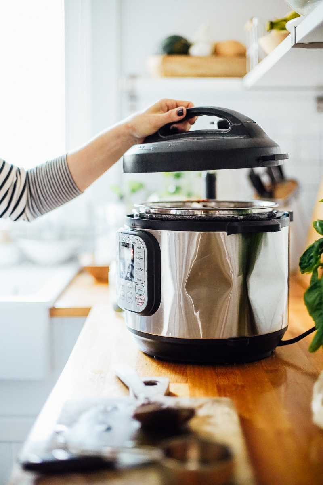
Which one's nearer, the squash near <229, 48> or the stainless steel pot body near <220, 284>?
the stainless steel pot body
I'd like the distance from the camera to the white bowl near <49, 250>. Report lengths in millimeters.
2440 mm
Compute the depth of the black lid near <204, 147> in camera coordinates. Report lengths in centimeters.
124.4 cm
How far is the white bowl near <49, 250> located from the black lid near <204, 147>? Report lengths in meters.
1.307 m
